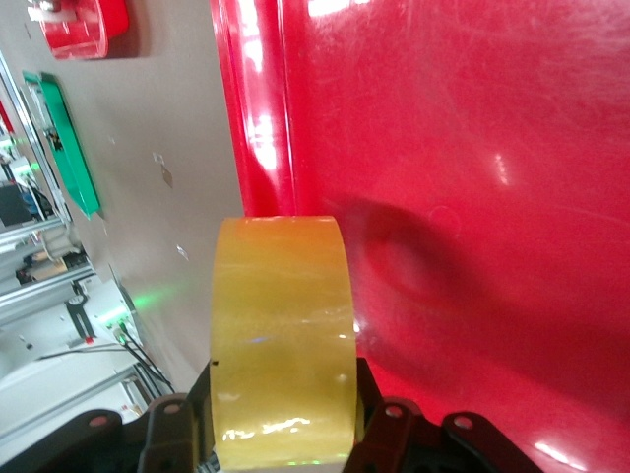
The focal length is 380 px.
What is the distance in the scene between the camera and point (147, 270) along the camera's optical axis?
0.754m

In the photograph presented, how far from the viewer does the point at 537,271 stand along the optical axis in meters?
0.147

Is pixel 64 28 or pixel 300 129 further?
pixel 64 28

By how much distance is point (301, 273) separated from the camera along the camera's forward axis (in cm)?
13.8

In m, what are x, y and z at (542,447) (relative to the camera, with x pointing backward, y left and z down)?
(-0.175, -0.105, 0.097)

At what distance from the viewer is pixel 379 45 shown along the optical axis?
16.5 cm

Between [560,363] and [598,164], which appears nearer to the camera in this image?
[598,164]

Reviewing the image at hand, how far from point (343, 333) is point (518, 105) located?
0.325 feet

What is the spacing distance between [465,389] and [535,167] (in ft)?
0.407

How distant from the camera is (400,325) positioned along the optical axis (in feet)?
0.727

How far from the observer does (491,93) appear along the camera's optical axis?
136 mm

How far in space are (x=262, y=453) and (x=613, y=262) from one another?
0.441 ft

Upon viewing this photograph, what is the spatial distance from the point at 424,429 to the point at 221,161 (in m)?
0.272

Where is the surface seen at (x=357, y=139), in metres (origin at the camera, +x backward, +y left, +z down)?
(-0.195, -0.021, -0.050)

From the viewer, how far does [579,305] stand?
140 millimetres

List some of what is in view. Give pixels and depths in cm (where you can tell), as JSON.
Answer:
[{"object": "red floor", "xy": [472, 149], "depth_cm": 15.0}, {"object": "yellowish band", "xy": [283, 334]}]

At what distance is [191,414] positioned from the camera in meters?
0.116
